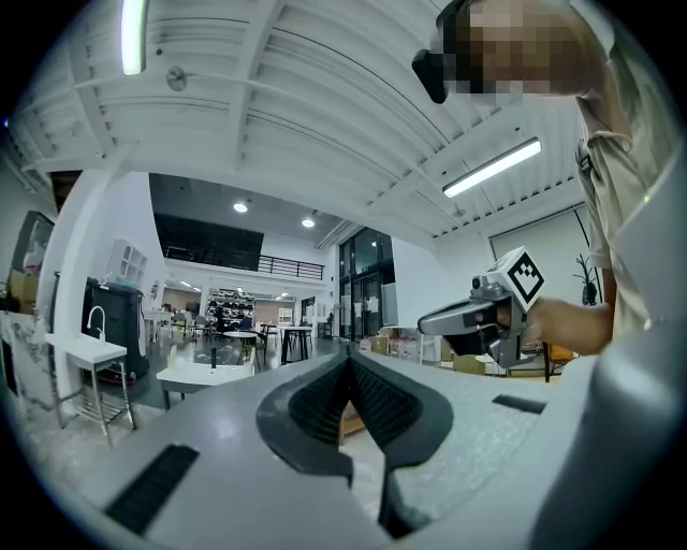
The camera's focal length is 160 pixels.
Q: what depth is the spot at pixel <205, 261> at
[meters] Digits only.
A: 6.165
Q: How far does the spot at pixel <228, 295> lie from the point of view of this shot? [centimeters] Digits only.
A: 603.6
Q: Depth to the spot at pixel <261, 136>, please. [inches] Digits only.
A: 49.4
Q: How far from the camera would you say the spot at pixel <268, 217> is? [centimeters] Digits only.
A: 732.1
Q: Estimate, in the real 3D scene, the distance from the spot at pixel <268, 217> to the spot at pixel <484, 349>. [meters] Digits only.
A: 8.659
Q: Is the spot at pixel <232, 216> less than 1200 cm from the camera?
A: Yes
